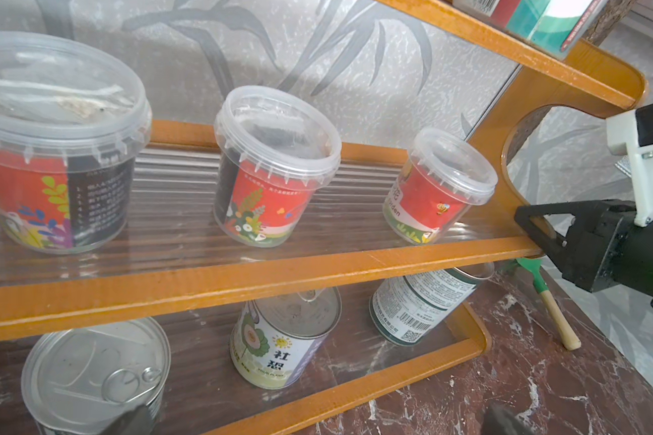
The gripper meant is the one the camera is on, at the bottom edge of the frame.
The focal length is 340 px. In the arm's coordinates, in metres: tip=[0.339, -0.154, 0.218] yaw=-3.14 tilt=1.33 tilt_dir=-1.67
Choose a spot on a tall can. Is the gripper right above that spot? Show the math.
Tall can: pixel (413, 301)
Spot straight below the gripper: below the picture
Error right in the picture ≈ 0.166 m
Error up in the picture ≈ 0.185 m
Picture right, in the arm's axes = (cos(yaw), sin(yaw)) = (cos(-3.14), sin(-3.14)) = (-1.000, -0.002)
Picture up, in the arm's axes = (-sin(yaw), cos(yaw)) = (0.002, -1.000)
Move = error right × picture right + error up × picture up = 0.166 × (-1.000, -0.002) + 0.185 × (0.002, -1.000) = (-0.166, -0.185) m
Target = tip + move = (0.339, -0.154) + (-0.166, -0.185) = (0.173, -0.339) m
Length of the move = √((-0.166)² + (-0.185)²) = 0.249 m
Lined up (within 0.02 m)? 0.249 ≥ 0.02, so no
